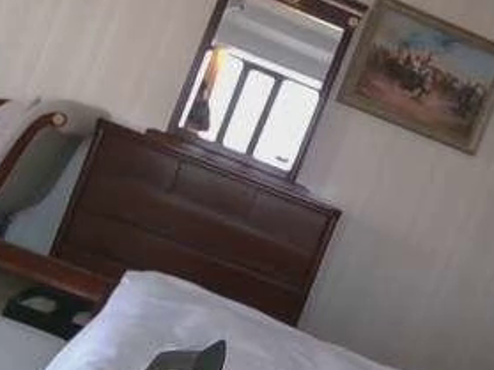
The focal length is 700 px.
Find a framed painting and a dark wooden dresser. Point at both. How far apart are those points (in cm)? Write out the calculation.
Framed painting: at (429, 77), depth ≈ 372.5 cm
Dark wooden dresser: at (158, 202), depth ≈ 315.2 cm
Offset in the image plane ≈ 144.8 cm
Depth offset = 372.5 - 315.2 = 57.3 cm
Straight-line distance = sqrt(offset in the image plane^2 + depth offset^2) = sqrt(144.8^2 + 57.3^2) = 155.7 cm
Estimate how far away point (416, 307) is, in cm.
379.1
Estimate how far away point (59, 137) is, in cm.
300.1
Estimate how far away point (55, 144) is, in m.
3.011
